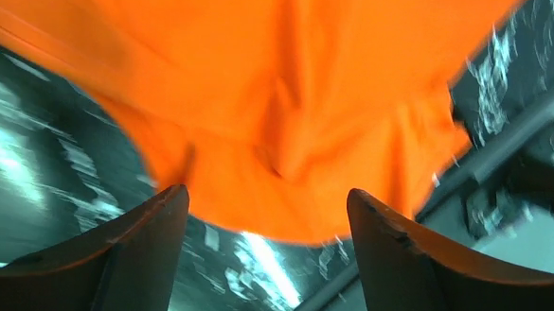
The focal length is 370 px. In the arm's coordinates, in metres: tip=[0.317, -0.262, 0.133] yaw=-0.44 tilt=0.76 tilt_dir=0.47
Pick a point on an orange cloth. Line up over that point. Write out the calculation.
Orange cloth: pixel (274, 57)
Spot straight below the gripper: (183, 133)
Error right in the image ≈ 0.067 m
Error up in the image ≈ 0.047 m
Image right, in the arm's axes = (cos(yaw), sin(yaw)) = (cos(-0.44), sin(-0.44)) = (0.905, -0.426)
Image up, in the arm's axes = (-sin(yaw), cos(yaw)) = (0.426, 0.905)
Move = error right × image right + error up × image up = 0.067 × (0.905, -0.426) + 0.047 × (0.426, 0.905) = (0.081, 0.014) m
New position = tip + move = (0.317, -0.262) + (0.081, 0.014) = (0.398, -0.248) m
Length of the move = √(0.081² + 0.014²) = 0.082 m
Lined up before the move (within 0.02 m)? 0.082 ≥ 0.02, so no
